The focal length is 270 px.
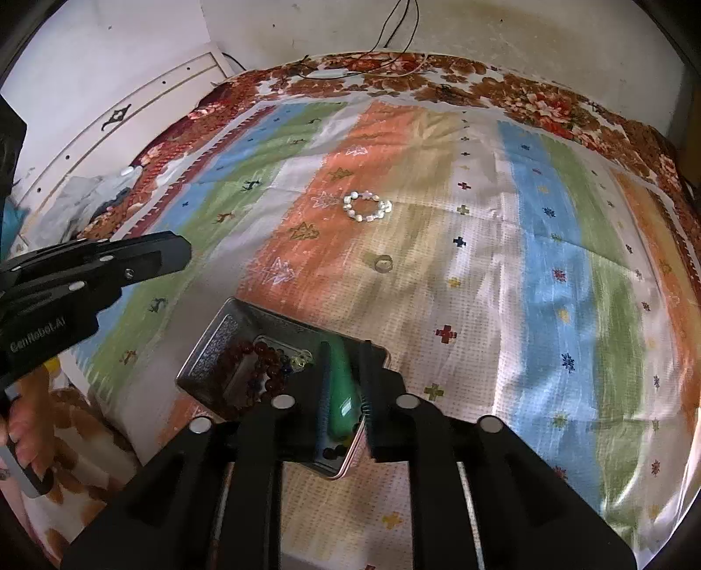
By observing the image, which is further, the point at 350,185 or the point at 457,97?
the point at 457,97

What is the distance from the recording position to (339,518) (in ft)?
0.502

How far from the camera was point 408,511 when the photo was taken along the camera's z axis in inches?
5.87

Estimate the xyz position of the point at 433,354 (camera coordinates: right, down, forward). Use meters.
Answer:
(0.076, 0.060, 0.233)

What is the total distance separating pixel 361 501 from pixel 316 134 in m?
0.594

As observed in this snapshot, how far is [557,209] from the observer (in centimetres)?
31.5

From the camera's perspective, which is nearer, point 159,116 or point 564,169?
point 564,169

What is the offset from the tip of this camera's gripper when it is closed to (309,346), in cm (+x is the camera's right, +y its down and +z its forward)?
(-3.5, 1.3, 9.2)

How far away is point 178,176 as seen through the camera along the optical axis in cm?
50.4

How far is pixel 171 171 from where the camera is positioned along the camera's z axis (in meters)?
0.526

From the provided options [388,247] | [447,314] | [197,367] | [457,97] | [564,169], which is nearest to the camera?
[197,367]

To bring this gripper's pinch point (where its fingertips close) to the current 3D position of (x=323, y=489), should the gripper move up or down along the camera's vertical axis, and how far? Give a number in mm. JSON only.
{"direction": "down", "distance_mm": 123}

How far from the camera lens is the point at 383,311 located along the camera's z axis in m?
0.264

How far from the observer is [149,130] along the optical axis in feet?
2.172

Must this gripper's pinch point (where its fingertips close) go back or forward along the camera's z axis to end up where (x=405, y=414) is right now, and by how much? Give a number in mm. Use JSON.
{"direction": "back", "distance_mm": 57}

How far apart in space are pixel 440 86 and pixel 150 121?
1.017m

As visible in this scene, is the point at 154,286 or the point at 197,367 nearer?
the point at 197,367

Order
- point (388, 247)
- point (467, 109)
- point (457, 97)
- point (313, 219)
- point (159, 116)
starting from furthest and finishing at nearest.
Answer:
point (159, 116)
point (457, 97)
point (467, 109)
point (313, 219)
point (388, 247)

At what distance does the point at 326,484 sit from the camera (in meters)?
0.172

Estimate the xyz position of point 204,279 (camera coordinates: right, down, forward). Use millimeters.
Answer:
(-183, -10, 305)

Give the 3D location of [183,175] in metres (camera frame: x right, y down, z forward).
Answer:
(-0.383, -0.258, 0.498)

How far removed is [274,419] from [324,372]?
0.102 ft

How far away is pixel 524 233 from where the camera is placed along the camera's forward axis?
29.4cm

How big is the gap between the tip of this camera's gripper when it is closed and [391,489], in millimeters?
128

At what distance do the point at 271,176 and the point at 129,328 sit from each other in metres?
0.332

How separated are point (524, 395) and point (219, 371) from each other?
0.910ft

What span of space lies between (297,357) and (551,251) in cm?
33.3
